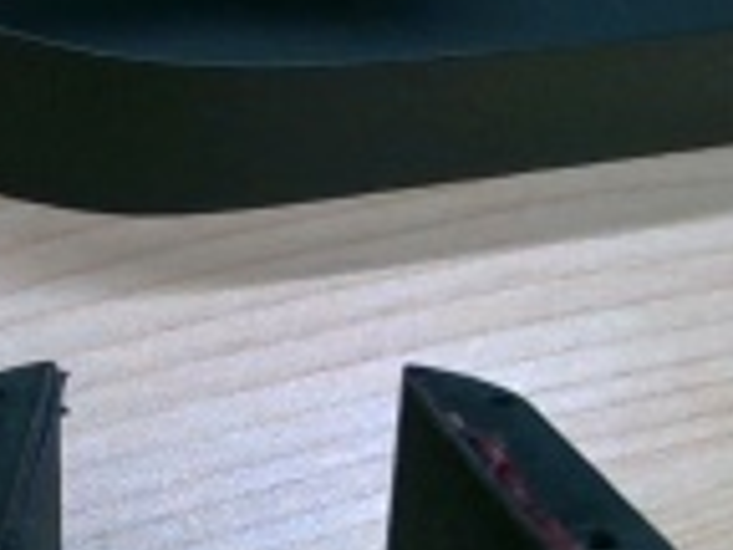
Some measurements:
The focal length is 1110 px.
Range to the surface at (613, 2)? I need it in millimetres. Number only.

239

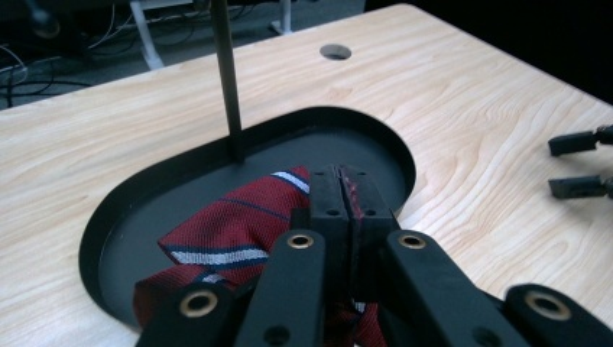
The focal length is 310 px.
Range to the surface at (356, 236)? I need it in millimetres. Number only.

82

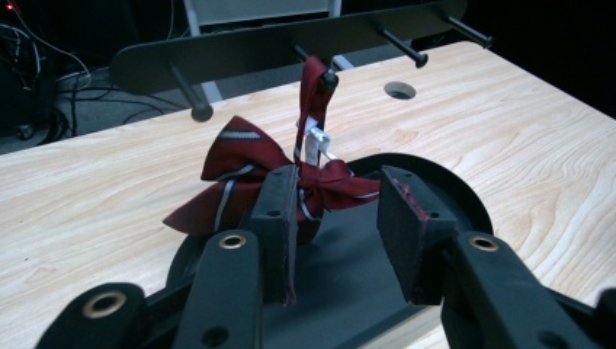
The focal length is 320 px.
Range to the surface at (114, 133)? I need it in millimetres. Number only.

393

